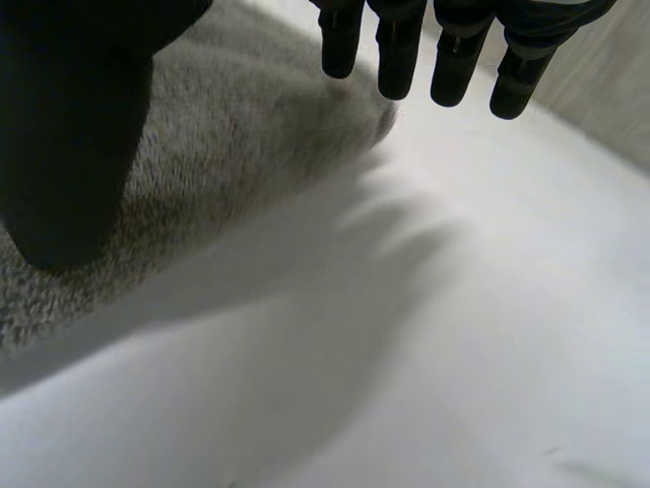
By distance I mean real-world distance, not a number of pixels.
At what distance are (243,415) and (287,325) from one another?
0.037m

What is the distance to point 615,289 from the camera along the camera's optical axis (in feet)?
0.823

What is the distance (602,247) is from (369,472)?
264 millimetres

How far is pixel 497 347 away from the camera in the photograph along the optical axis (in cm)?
17.7

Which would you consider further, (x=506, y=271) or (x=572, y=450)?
(x=506, y=271)

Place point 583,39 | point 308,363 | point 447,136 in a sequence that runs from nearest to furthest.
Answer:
point 308,363
point 447,136
point 583,39

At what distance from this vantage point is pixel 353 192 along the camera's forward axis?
22.5 centimetres

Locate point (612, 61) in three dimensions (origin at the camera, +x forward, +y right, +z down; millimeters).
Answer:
(512, 376, -231)

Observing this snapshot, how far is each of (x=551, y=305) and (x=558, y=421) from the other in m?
0.073

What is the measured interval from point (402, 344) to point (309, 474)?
0.208 feet

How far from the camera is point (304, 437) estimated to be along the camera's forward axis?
119 mm

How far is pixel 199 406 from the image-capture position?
11.6 centimetres

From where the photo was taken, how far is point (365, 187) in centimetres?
23.3

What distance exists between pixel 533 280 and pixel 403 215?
8.2 centimetres

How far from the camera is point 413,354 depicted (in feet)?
0.517

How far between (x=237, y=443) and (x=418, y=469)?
58 millimetres

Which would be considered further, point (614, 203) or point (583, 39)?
point (583, 39)

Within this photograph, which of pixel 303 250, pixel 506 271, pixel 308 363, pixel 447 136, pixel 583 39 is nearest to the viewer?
pixel 308 363

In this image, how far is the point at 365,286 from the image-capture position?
0.573ft

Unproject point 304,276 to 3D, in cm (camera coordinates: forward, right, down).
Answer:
(16.7, -0.7, 1.5)

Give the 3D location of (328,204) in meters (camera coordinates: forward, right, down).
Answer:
(0.208, 0.004, -0.019)

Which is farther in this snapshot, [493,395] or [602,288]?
[602,288]

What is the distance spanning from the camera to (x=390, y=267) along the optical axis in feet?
0.624
